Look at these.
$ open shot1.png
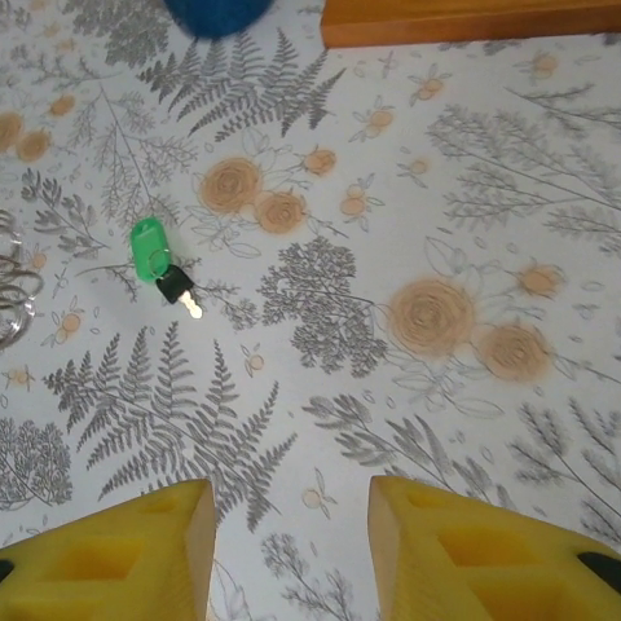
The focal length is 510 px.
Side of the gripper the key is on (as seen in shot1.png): left
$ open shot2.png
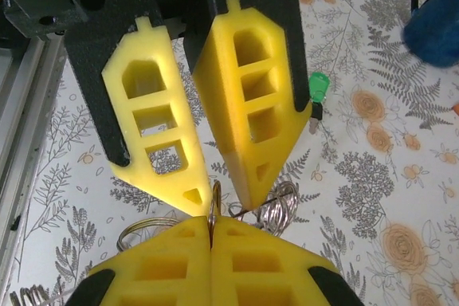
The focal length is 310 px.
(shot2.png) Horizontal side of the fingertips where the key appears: right
